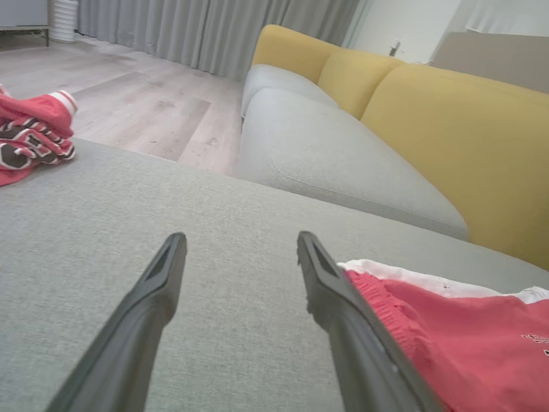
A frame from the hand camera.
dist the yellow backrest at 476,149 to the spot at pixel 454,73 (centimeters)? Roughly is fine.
48 cm
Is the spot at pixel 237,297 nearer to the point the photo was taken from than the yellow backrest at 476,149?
yes
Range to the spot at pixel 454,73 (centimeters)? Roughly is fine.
116 cm
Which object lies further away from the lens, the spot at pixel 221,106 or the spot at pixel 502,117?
the spot at pixel 221,106
